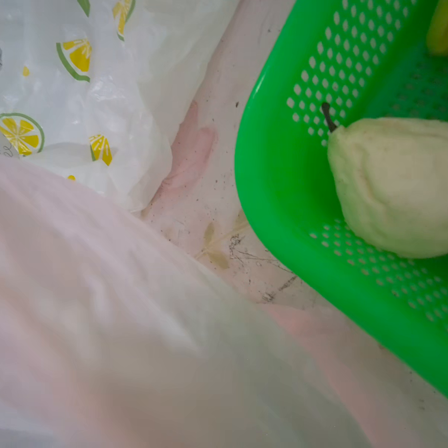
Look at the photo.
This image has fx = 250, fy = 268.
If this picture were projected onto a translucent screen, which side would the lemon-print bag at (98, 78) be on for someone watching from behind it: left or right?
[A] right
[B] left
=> A
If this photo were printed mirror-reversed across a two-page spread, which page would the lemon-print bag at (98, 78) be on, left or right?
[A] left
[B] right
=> B
